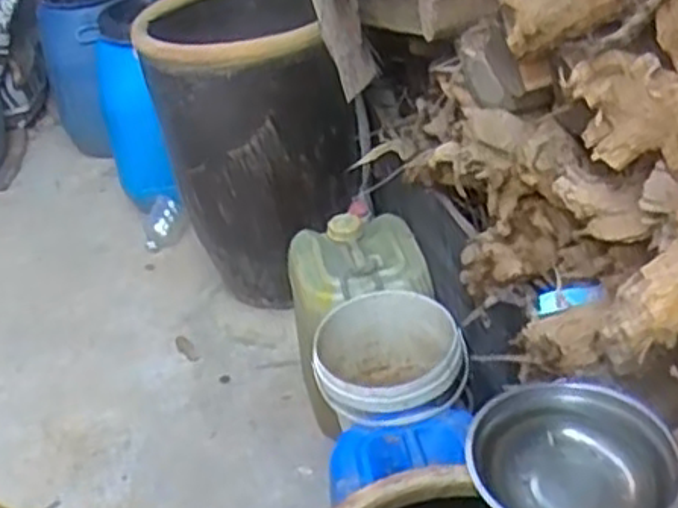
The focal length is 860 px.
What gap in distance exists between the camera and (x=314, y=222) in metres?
1.839

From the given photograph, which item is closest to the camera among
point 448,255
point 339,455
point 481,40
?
point 481,40

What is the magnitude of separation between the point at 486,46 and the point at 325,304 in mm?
547

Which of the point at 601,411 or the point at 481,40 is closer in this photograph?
the point at 601,411

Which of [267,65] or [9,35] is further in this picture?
[9,35]

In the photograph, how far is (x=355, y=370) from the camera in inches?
59.82

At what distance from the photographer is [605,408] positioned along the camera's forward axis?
0.913 m

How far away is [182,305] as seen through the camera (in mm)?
2106

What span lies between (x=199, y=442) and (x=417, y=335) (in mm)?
596

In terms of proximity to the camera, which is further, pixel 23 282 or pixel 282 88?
pixel 23 282

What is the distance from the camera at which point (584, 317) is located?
105.4cm

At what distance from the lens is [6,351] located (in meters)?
2.045

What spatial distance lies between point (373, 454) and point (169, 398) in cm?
75.2

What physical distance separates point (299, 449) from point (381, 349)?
37.5 centimetres

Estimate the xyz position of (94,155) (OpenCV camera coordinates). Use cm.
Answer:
(-76.2, -30.7, 262.1)

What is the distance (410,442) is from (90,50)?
1545mm

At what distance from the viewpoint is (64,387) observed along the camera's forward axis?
6.495 feet

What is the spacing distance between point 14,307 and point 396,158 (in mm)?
1220

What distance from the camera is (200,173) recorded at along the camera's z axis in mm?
1826

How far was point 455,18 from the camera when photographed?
1268 millimetres

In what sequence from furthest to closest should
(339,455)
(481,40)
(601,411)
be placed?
(339,455) → (481,40) → (601,411)

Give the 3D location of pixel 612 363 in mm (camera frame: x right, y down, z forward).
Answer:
(306, 123, 1001)

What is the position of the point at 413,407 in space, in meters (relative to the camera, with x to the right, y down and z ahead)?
(0.110, 0.231, 1.317)
